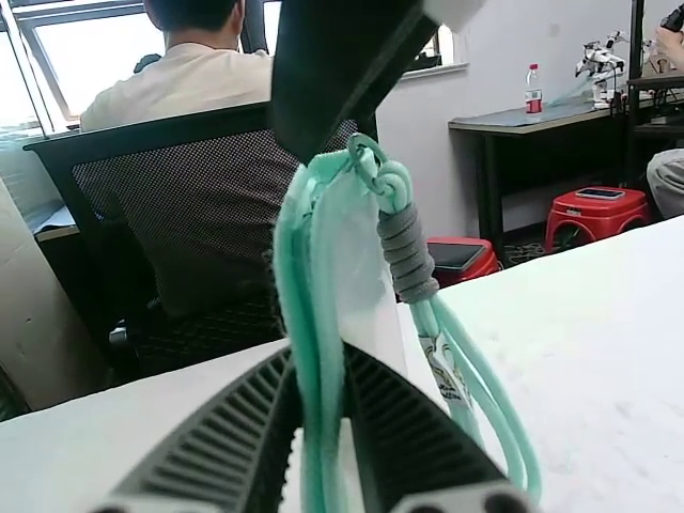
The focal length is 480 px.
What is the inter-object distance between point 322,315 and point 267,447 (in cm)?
3.3

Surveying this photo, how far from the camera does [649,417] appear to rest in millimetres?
351

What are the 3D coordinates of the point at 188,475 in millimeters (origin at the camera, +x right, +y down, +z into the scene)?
(-27, 42, 91)

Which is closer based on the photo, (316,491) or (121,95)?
(316,491)

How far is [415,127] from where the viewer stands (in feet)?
7.834

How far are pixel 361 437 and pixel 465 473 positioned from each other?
0.88 inches

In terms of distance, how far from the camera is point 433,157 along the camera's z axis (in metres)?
2.449

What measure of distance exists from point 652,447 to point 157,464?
0.354 metres

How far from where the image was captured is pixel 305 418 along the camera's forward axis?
123 millimetres

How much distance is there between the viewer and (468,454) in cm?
9.5

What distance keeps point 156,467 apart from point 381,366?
5.6cm

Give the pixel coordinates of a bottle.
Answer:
(532, 88)

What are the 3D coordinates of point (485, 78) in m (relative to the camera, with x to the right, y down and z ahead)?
(0.759, -0.855, 2.405)

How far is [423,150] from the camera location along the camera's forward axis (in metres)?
2.426

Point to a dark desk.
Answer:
(512, 120)

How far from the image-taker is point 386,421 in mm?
103

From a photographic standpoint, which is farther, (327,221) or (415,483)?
(327,221)

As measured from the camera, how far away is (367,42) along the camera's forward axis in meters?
0.100

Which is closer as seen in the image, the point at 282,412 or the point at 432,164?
the point at 282,412
